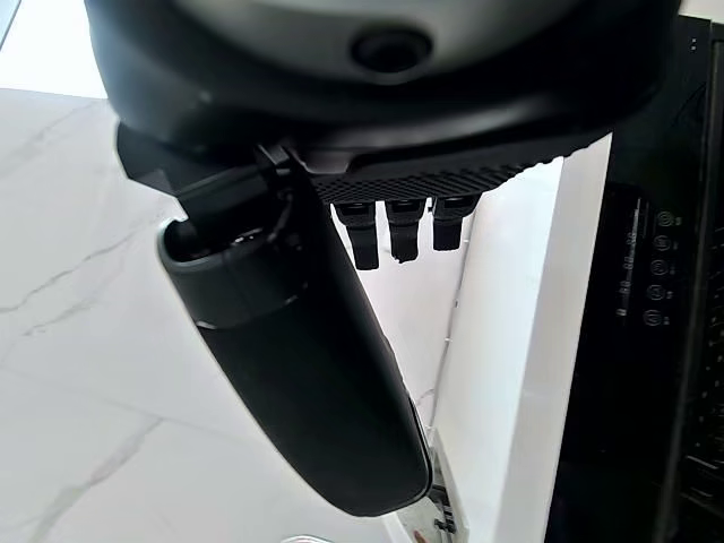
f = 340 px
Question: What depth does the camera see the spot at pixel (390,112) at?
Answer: 4.9 cm, roughly.

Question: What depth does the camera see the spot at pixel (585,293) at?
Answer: 31.6 cm, roughly.

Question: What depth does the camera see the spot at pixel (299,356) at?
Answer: 6.3 cm, roughly.

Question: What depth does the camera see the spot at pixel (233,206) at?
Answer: 5.8 cm, roughly.

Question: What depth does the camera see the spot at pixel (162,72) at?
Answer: 4.4 cm, roughly.

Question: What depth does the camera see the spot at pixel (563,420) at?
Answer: 30.1 cm, roughly.

